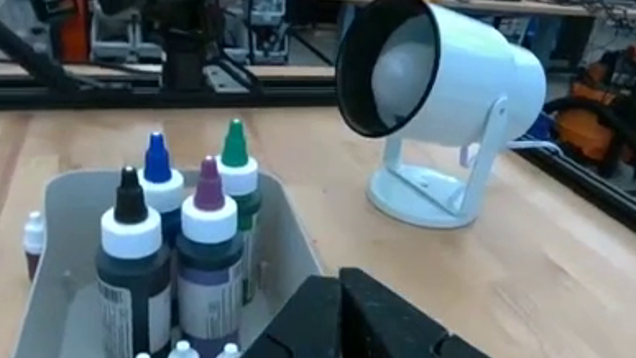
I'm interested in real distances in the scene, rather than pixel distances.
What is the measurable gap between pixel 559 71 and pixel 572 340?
3.852m

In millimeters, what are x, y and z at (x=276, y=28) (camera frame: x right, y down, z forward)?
(-176, -623, 2222)

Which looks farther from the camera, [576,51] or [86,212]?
[576,51]

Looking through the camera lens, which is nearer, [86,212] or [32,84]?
[86,212]

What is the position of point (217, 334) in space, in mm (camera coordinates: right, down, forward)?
(-55, 84, 281)

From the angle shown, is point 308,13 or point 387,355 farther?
point 308,13

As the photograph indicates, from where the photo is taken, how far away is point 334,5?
2529 mm

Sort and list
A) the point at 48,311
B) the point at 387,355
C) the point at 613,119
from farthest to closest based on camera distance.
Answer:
the point at 613,119 > the point at 48,311 > the point at 387,355

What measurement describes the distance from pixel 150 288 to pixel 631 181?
10.006ft

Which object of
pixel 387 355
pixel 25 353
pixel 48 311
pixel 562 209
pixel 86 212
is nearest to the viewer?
pixel 387 355

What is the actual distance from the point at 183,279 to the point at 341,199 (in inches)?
9.55

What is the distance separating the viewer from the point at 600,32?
4040mm

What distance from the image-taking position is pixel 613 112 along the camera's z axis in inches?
105.78

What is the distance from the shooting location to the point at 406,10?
428mm

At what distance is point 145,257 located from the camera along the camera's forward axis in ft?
0.804

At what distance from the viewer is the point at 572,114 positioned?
2812 mm

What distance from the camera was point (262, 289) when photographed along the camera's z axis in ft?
1.158

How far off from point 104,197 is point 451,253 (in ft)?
0.876

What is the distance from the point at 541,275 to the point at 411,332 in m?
0.384

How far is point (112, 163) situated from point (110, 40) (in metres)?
1.808

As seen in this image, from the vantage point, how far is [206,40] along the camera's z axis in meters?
0.629

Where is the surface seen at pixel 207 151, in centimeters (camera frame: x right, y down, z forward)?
(-11.5, -2.8, 54.6)

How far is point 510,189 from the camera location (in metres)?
0.549
